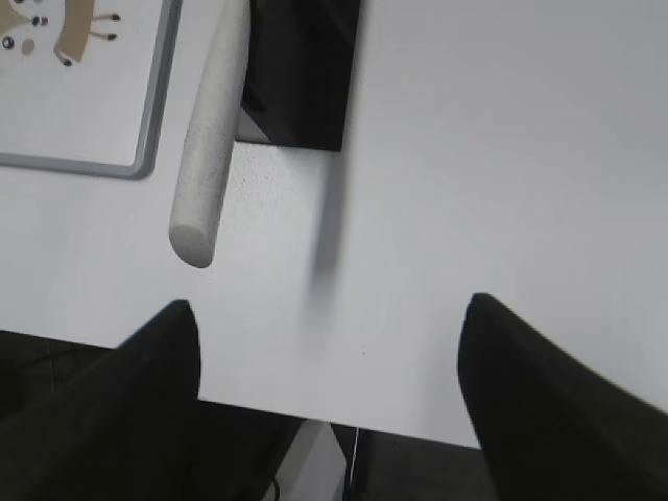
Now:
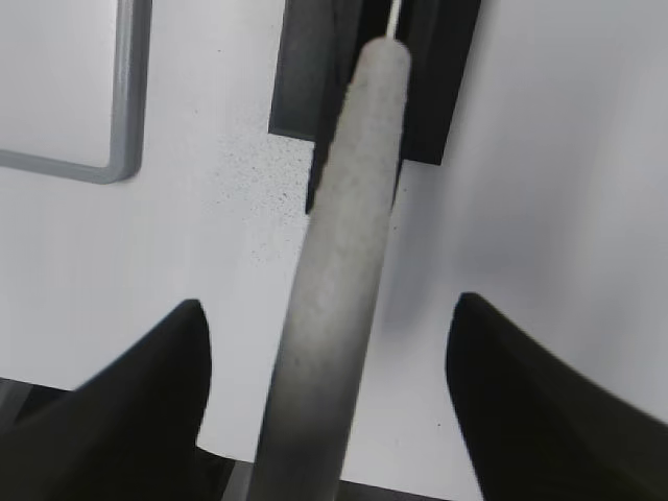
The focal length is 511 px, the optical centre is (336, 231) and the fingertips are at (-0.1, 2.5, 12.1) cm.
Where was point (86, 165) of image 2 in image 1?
[118, 165]
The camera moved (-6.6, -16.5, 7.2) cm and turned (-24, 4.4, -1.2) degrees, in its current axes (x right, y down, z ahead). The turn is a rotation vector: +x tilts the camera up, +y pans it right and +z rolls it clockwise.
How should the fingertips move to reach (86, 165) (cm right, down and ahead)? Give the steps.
In image 1: (118, 165)
Lens distortion: small
Without the rotation = (118, 165) rotated by (24, -4.4, 1.2) degrees = (32, -96)
Parallax in y = -96 - 165 = -261 px
Pixels from centre = -96 - 231 = -327 px
Depth = (focal length * move down - pixels from centre * move ahead) / parallax = (511 * (-16.5) - (-327) * 7.2) / (-261) = (-8431.5 - (-2354.4)) / (-261) = -6077.1 / (-261) = 23.3 cm
Right of the camera = (x - centre x) * depth / focal length = (86 - 336) * 23.3 / 511 = -11.4 cm
Down from the camera = (y - centre y) * depth / focal length = (165 - 231) * 23.3 / 511 = -3.0 cm
From the fingertips = (right, down, depth) - fingertips = (-11.4, -3.0, 23.3) - (-0.1, 2.5, 12.1) = (-11.3, -5.5, 11.2) cm
Would closing now pinch that exact spot? no
